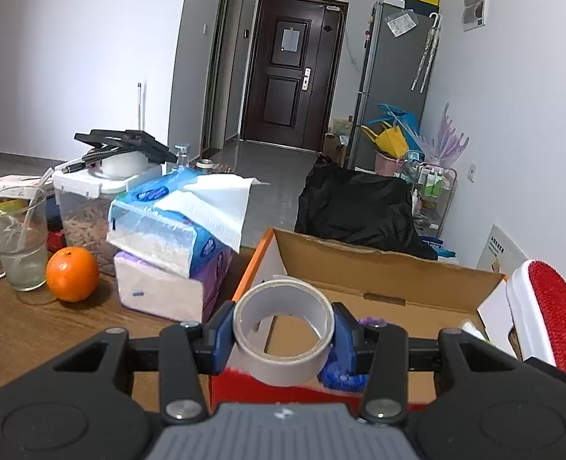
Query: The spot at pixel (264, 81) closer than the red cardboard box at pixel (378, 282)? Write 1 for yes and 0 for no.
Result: 0
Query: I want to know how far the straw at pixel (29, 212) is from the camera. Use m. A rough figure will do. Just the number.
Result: 0.31
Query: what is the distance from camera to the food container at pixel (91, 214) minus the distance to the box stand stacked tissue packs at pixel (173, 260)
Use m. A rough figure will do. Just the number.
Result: 0.05
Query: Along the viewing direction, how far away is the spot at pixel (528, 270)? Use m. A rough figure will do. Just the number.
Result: 0.17
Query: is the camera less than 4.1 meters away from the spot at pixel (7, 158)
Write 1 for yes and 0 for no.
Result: 1
